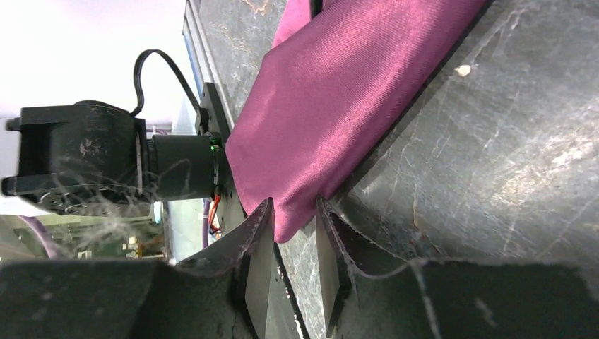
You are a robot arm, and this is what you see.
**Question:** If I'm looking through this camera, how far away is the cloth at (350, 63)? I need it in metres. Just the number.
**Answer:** 0.111

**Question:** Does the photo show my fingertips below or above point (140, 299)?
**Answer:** above

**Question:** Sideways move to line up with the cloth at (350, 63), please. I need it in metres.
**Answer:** 0.021 right

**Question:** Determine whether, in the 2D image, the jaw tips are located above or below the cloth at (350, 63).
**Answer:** below

